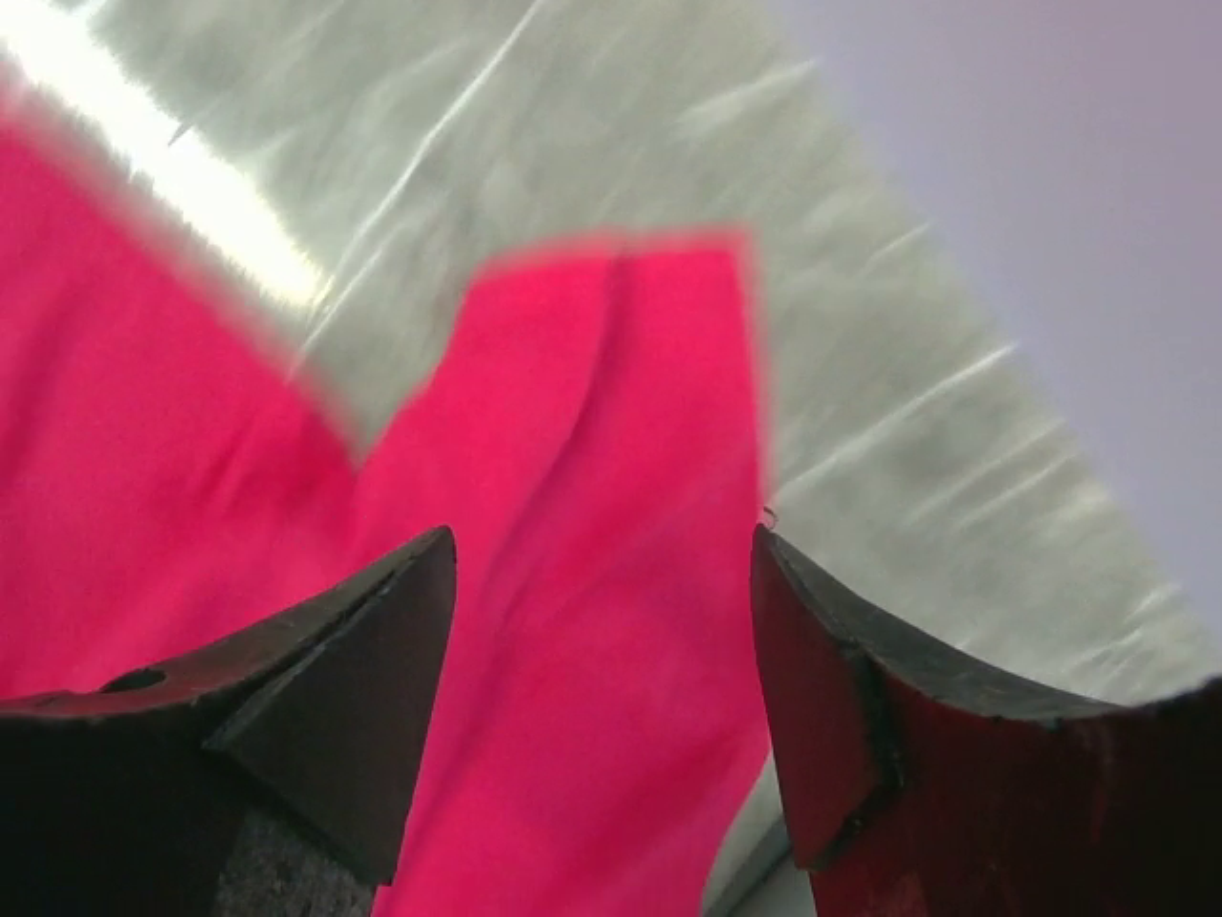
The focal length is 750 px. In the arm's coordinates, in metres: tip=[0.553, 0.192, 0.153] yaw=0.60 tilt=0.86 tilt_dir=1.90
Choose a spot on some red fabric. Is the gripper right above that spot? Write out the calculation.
Red fabric: pixel (184, 497)
Spot straight below the gripper: (511, 488)
Gap right in the picture ≈ -0.104 m
Gap up in the picture ≈ -0.002 m
Picture right, in the arm's axes = (cos(yaw), sin(yaw)) = (cos(0.60), sin(0.60)) = (0.825, 0.565)
Picture up, in the arm's axes = (-sin(yaw), cos(yaw)) = (-0.565, 0.825)
Move = gap right * picture right + gap up * picture up = -0.104 * (0.825, 0.565) + (-0.002) * (-0.565, 0.825) = (-0.085, -0.060) m
Goal = tip + move = (0.553, 0.192) + (-0.085, -0.060) = (0.468, 0.132) m
Distance to move = sqrt((-0.085)^2 + (-0.060)^2) = 0.104 m
Lined up (within 0.02 m)? 0.104 >= 0.02, so no
